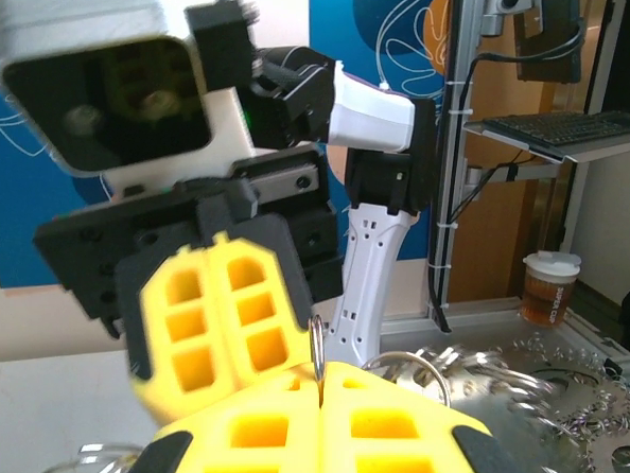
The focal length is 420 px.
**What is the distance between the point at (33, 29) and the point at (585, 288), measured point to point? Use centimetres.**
295.7 cm or so.

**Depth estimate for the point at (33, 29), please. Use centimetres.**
It's 8.6 cm away.

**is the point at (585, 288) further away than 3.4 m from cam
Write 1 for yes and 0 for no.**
0

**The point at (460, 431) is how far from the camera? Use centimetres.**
6.3 cm or so.

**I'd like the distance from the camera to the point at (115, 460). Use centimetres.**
That's 53.6 cm.

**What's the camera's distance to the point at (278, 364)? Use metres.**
Its depth is about 0.112 m.

